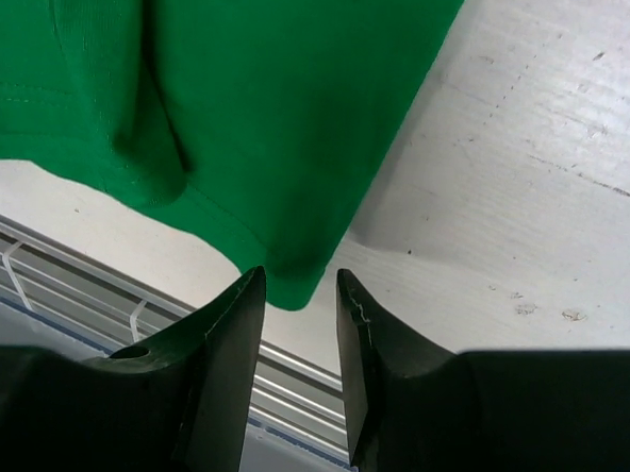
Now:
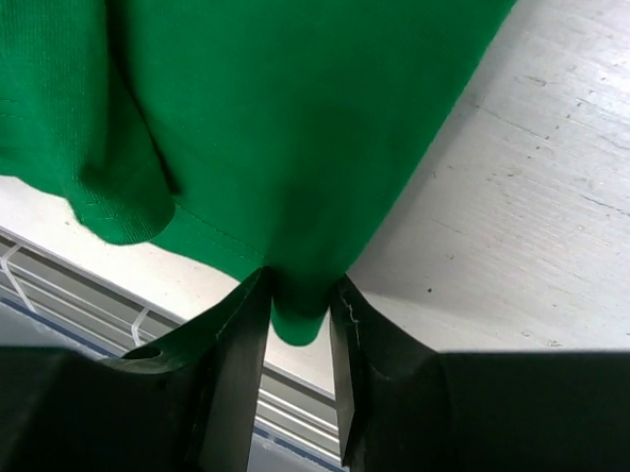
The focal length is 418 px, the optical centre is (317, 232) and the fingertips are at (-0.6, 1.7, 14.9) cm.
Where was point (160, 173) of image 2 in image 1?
[175, 151]
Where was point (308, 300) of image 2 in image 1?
[303, 265]
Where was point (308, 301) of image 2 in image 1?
[303, 266]
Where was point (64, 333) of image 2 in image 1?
[60, 329]
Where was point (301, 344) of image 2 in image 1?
[295, 309]
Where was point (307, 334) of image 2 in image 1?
[300, 297]
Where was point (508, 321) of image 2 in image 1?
[477, 276]
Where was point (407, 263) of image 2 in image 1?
[390, 226]
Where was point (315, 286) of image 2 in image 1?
[308, 255]
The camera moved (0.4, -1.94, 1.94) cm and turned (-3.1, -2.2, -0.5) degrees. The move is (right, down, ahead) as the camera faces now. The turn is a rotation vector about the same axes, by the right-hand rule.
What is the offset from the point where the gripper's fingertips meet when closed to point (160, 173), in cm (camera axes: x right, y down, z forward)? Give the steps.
Same point in image 1: (175, 151)
Lens distortion: small
With the camera's turn undone = (175, 151) rotated by (3.1, 2.2, 0.5) degrees = (192, 127)
Disparity in y = 127 − 173 = -46 px
Pixels from centre = 127 − 232 = -105 px
Depth = (focal length × move down − pixels from centre × move ahead) / disparity = (418 × (-1.94) − (-105) × 1.94) / (-46) = (-810.92 − (-203.7)) / (-46) = -607.22 / (-46) = 13.2 cm
Right of the camera = (x − centre x) × depth / focal length = (160 − 317) × 13.2 / 418 = -5.0 cm
Down from the camera = (y − centre y) × depth / focal length = (173 − 232) × 13.2 / 418 = -1.9 cm
Offset = (right, down, depth) − fingertips = (-5.0, -1.9, 13.2) − (-0.6, 1.7, 14.9) = (-4.4, -3.6, -1.7) cm
Would the fingertips close on that exact spot? no
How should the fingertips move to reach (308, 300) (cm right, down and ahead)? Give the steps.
Same point in image 1: (303, 265)
Lens distortion: small
With the camera's turn undone = (303, 265) rotated by (3.1, 2.2, 0.5) degrees = (319, 242)
Disparity in y = 242 − 300 = -58 px
Pixels from centre = 242 − 232 = 10 px
Depth = (focal length × move down − pixels from centre × move ahead) / disparity = (418 × (-1.94) − 10 × 1.94) / (-58) = (-810.92 − 19.4) / (-58) = -830.32 / (-58) = 14.3 cm
Right of the camera = (x − centre x) × depth / focal length = (308 − 317) × 14.3 / 418 = -0.3 cm
Down from the camera = (y − centre y) × depth / focal length = (300 − 232) × 14.3 / 418 = 2.3 cm
Offset = (right, down, depth) − fingertips = (-0.3, 2.3, 14.3) − (-0.6, 1.7, 14.9) = (0.3, 0.6, -0.6) cm
Would the fingertips close on that exact spot? yes
